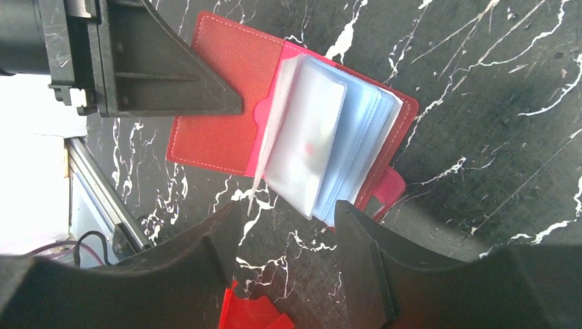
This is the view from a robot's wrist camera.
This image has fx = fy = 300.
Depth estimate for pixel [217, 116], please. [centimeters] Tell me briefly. The camera is 20.6 cm from pixel [217, 116].
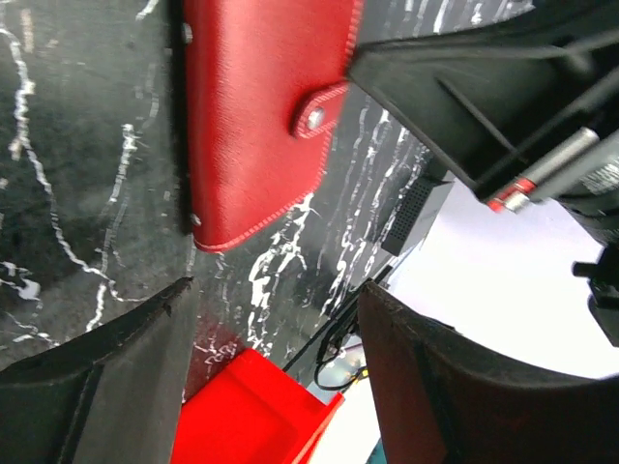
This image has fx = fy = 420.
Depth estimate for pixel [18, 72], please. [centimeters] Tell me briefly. The camera is 9.3 cm from pixel [18, 72].
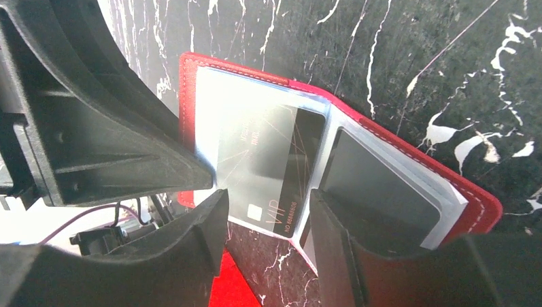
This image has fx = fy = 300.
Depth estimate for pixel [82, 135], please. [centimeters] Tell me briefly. The camera is 15.1 cm from pixel [82, 135].
